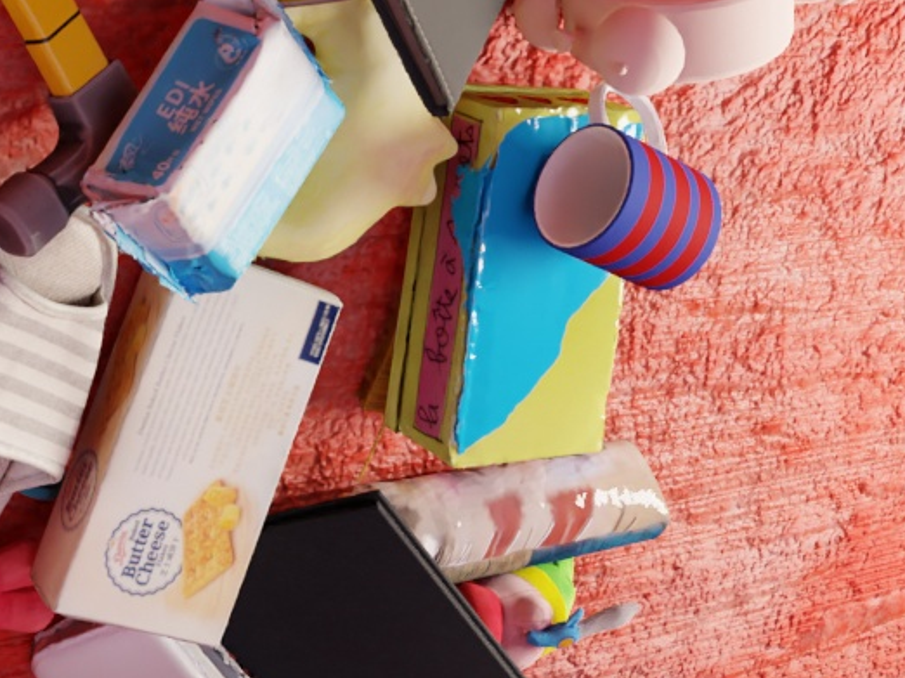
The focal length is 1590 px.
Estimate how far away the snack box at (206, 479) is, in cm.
88.5
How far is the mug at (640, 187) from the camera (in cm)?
90.1
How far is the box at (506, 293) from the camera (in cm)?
96.2
